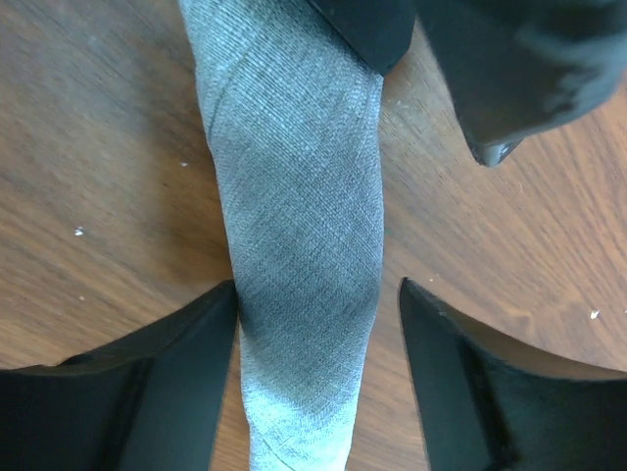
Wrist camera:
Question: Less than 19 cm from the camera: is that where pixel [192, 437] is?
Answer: yep

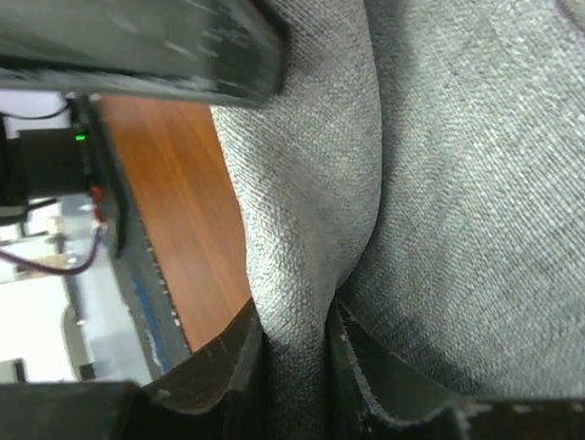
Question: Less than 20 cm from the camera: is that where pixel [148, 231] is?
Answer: nope

